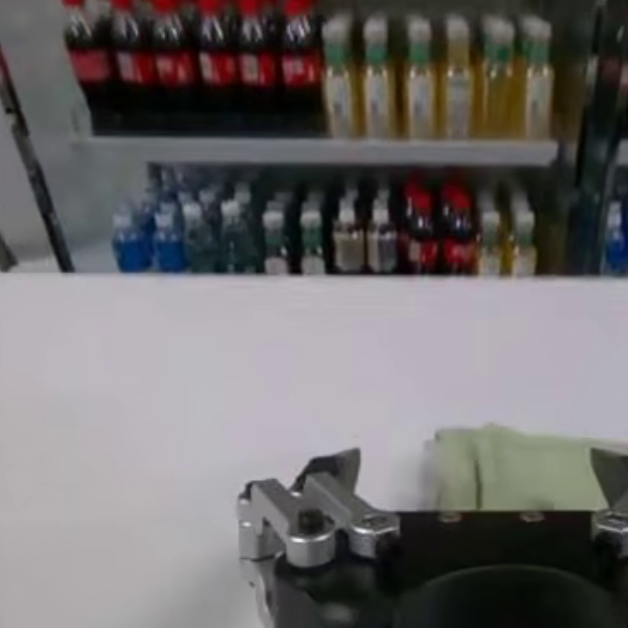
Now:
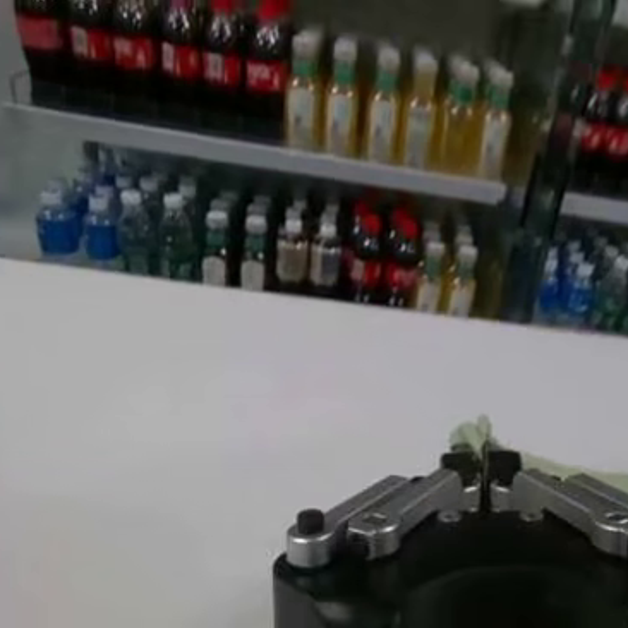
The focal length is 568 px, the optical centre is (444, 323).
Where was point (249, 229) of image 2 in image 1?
[305, 225]
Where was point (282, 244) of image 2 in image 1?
[338, 236]
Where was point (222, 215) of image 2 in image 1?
[277, 215]
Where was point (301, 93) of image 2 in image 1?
[337, 81]
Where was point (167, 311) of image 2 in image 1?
[208, 307]
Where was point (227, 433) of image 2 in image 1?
[267, 421]
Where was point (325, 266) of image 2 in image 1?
[382, 252]
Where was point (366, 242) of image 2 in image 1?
[420, 223]
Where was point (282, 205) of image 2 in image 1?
[335, 197]
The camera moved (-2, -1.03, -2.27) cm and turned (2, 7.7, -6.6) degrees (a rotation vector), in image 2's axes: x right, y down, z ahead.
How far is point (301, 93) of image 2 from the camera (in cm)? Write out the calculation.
Same point in image 1: (337, 81)
Lens distortion: small
Without the rotation = (337, 81) rotated by (-2, -7.7, 6.6) degrees = (286, 82)
Shift in x = 286 − 301 = -15 px
Pixels from centre = 286 − 444 = -158 px
Depth = (focal length × move right − pixels from centre × move ahead) ÷ shift = (568 × (-2) − (-158) × (-2.27)) ÷ (-15) = (-1136 − 358.66) ÷ (-15) = -1494.66 ÷ (-15) = 99.6 cm
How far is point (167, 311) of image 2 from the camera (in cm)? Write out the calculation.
Same point in image 1: (208, 307)
Lens distortion: small
Without the rotation = (208, 307) rotated by (-2, -7.7, 6.6) degrees = (116, 293)
Shift in x = 116 − 167 = -51 px
Pixels from centre = 116 − 444 = -328 px
Depth = (focal length × move right − pixels from centre × move ahead) ÷ shift = (568 × (-2) − (-328) × (-2.27)) ÷ (-51) = (-1136 − 744.56) ÷ (-51) = -1880.56 ÷ (-51) = 36.9 cm
